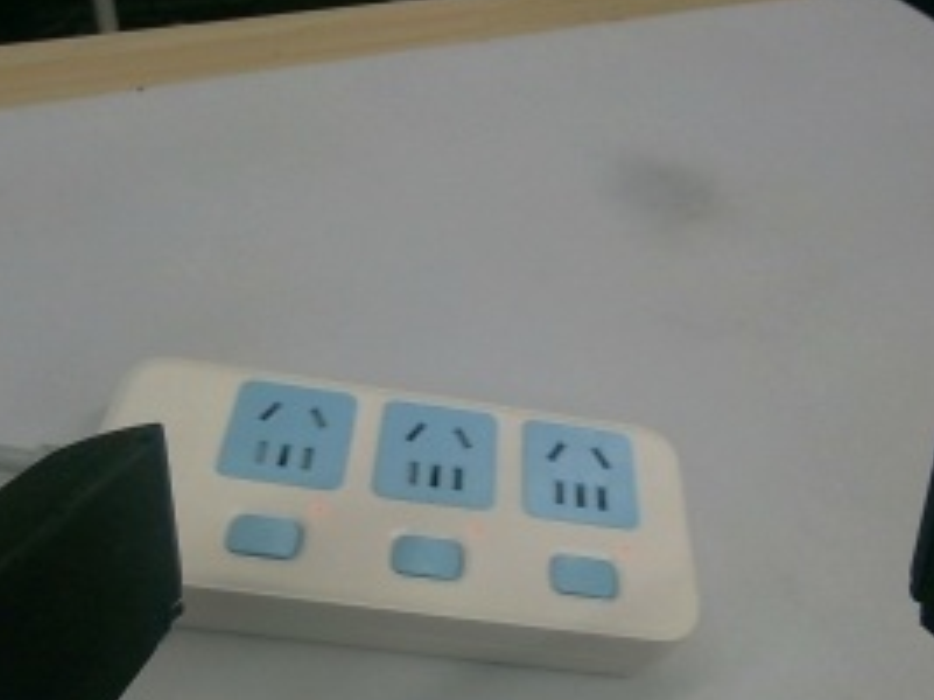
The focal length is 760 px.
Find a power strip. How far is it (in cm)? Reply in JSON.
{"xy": [411, 523], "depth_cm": 20.5}
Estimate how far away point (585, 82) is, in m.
0.44
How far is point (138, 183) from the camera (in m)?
0.32
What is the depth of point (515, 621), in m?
0.19
